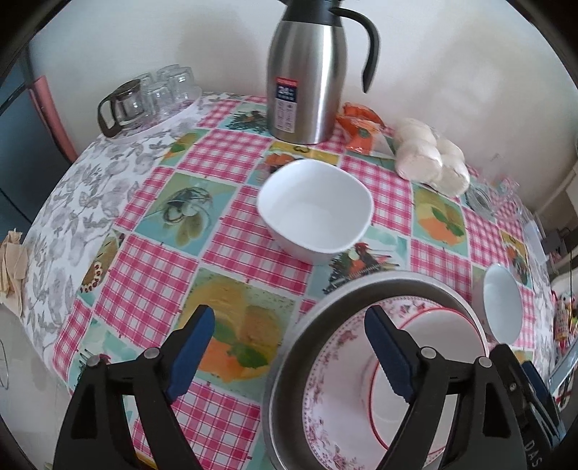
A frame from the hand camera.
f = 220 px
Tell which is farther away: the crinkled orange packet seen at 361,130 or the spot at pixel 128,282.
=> the crinkled orange packet seen at 361,130
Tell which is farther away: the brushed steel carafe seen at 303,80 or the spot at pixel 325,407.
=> the brushed steel carafe seen at 303,80
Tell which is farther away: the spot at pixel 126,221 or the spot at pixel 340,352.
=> the spot at pixel 126,221
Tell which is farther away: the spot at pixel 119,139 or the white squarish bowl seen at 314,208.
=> the spot at pixel 119,139
